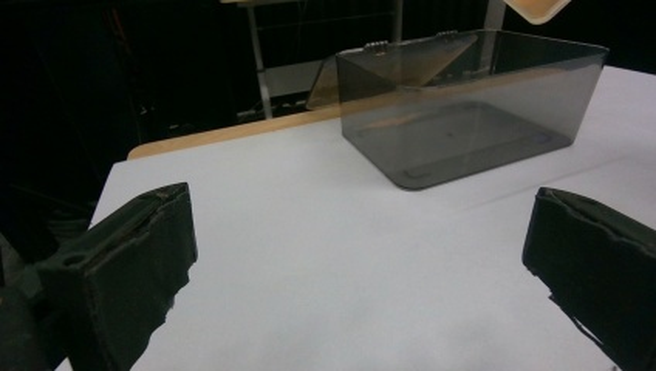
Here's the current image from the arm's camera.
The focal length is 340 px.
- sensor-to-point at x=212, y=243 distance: 27.7 cm
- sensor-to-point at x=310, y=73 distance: 185.7 cm
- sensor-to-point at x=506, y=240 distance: 25.5 cm
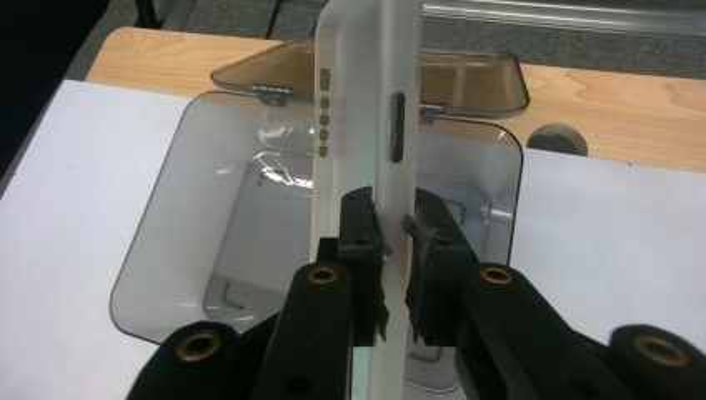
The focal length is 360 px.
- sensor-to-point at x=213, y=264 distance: 32.5 cm
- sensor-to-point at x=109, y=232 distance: 35.9 cm
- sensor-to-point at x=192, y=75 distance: 41.7 cm
